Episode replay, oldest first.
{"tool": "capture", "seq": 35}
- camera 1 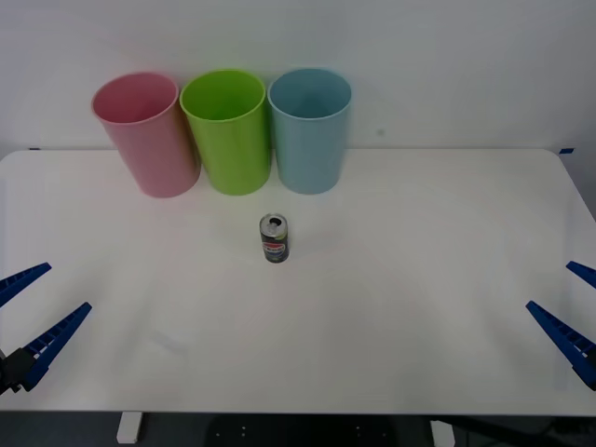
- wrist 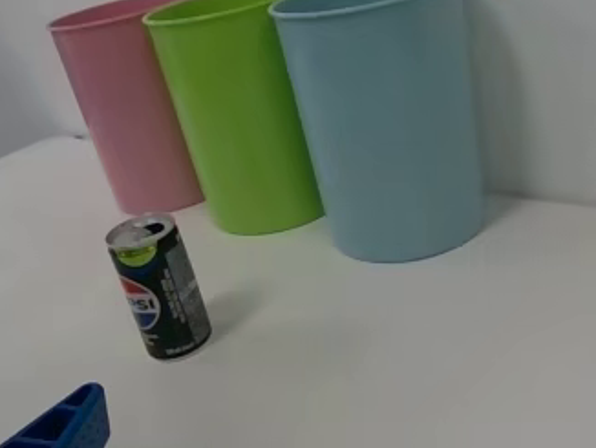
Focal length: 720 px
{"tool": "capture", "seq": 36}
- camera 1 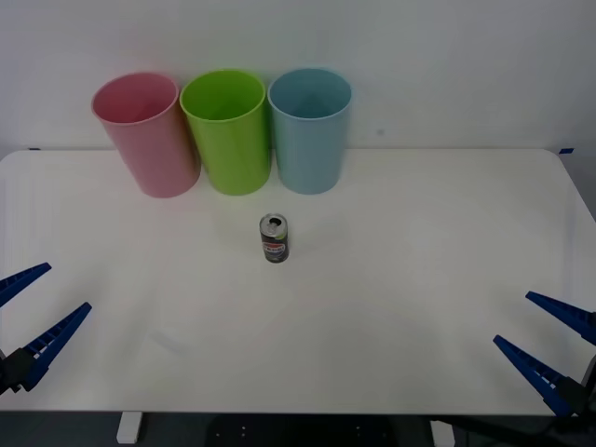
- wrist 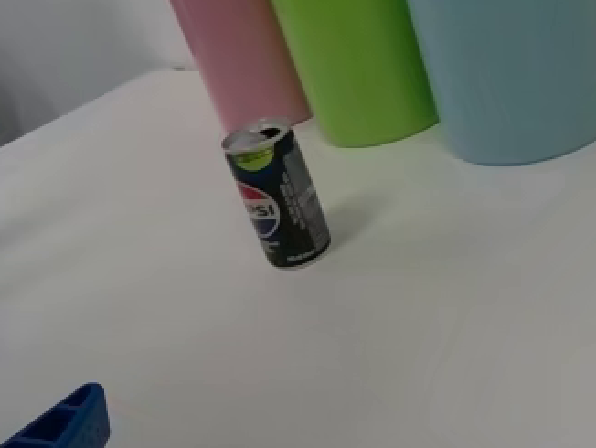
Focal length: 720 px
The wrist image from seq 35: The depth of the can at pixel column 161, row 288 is 52 cm.
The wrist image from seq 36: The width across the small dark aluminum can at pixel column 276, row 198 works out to 5 cm.
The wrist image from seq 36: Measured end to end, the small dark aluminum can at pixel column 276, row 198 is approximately 11 cm.
